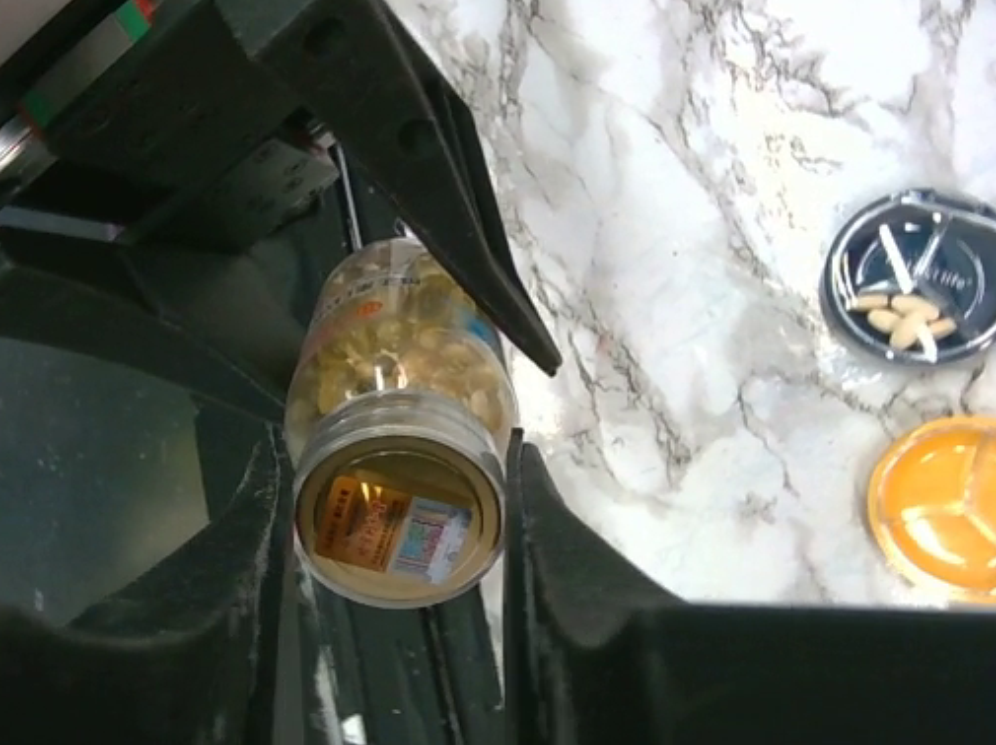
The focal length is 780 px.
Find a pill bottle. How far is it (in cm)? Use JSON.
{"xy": [401, 414], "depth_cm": 13.9}
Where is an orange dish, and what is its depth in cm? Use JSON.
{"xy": [971, 509], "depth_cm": 31.8}
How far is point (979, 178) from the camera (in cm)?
33.4
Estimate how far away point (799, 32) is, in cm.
36.8
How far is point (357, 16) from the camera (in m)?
0.12
